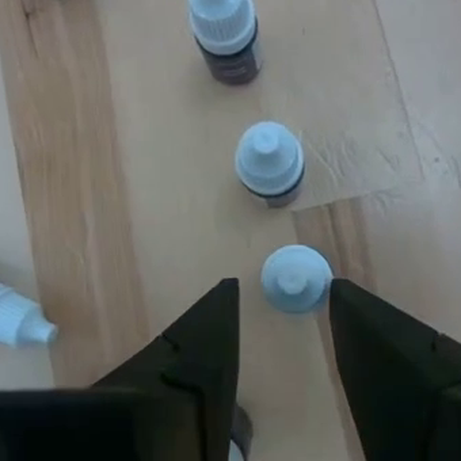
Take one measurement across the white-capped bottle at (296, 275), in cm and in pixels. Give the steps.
True size ≈ 1.5 cm
Edges: (296, 244), (296, 312)
Size in pixels = 312 - 244 = 68 px
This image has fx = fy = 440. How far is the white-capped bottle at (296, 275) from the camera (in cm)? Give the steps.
Distance from the camera = focal length · true size / size in pixels = 440 · 1.5 / 68 = 9.7 cm
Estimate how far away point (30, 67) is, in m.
0.16
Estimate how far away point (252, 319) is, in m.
0.14
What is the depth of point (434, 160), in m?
0.14
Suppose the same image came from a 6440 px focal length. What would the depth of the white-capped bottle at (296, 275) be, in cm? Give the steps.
Distance from the camera = focal length · true size / size in pixels = 6440 · 1.5 / 68 = 142.1 cm
